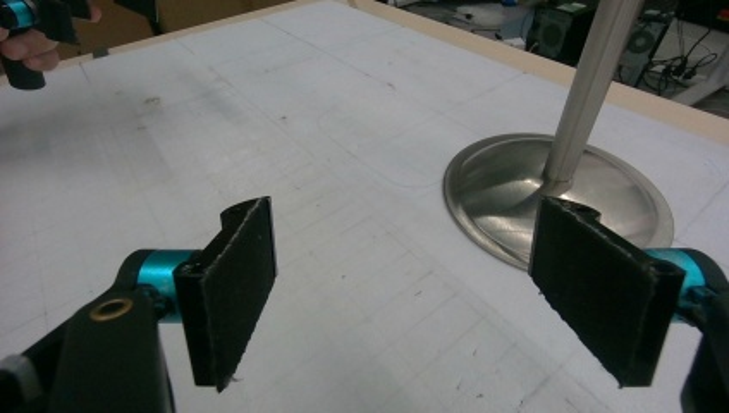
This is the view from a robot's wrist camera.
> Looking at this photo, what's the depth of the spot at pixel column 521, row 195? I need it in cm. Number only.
25.3
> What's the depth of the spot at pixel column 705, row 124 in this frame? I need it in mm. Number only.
314
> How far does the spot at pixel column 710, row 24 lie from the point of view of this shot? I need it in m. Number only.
2.073
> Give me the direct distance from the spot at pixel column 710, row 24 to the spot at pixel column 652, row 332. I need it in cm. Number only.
293.5
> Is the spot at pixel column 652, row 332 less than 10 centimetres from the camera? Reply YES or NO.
YES
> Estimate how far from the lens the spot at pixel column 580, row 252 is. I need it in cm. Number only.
8.2
